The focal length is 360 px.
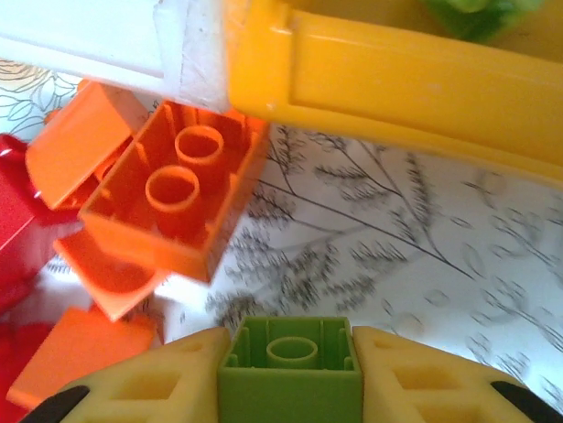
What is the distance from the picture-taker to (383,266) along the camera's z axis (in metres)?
0.120

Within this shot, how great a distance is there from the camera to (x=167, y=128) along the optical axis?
0.101 meters

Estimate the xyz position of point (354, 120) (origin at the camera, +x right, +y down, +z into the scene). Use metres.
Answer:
(0.018, -0.022, 0.085)

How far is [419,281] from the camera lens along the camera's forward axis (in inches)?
4.68

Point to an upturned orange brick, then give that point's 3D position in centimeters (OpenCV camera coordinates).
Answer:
(171, 195), at (-2.8, -0.4, 9.2)

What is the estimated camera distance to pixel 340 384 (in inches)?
2.73

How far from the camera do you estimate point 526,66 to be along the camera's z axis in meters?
0.070

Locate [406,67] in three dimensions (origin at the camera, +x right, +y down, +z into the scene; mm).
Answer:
(26, -30, 74)

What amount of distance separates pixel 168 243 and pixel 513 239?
0.349 ft

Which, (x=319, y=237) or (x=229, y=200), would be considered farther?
(x=319, y=237)

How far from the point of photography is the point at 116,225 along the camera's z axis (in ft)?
0.267

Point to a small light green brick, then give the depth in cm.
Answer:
[291, 378], 7.0 cm

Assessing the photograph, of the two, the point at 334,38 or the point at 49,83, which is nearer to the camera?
the point at 334,38

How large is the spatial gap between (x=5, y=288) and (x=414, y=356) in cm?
12.8

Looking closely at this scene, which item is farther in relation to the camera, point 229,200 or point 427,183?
point 427,183

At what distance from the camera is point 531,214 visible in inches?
4.48

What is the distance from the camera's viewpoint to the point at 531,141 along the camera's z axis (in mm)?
79

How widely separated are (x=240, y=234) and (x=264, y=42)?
0.067 metres

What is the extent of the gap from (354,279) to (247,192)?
47mm
